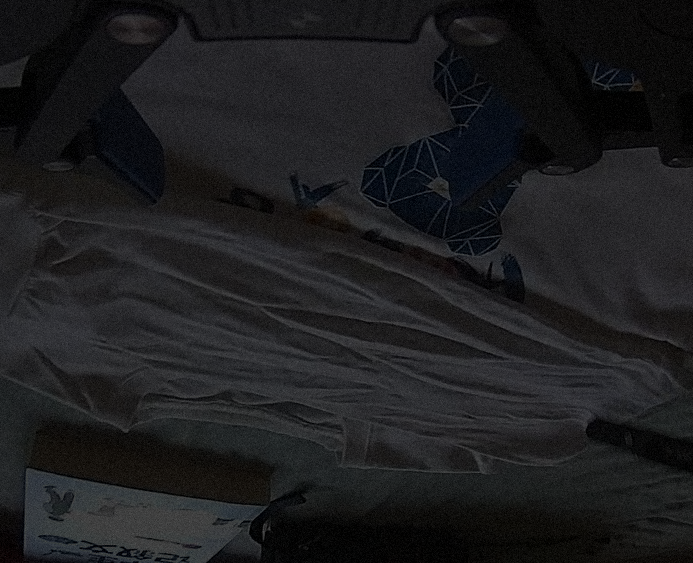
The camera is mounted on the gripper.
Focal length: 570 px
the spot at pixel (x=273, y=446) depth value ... 384 millimeters
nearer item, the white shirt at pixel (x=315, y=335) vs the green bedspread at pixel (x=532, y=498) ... the white shirt
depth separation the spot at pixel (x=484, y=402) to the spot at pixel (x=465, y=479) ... 109 millimeters
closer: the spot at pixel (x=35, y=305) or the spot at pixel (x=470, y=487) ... the spot at pixel (x=35, y=305)
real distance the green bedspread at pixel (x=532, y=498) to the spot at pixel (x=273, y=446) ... 273 millimeters
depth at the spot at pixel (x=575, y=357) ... 308 millimeters
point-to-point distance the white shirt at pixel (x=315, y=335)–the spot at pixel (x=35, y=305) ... 134 millimeters
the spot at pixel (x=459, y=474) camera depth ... 437 millimeters
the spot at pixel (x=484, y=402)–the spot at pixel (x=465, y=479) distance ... 141 millimeters
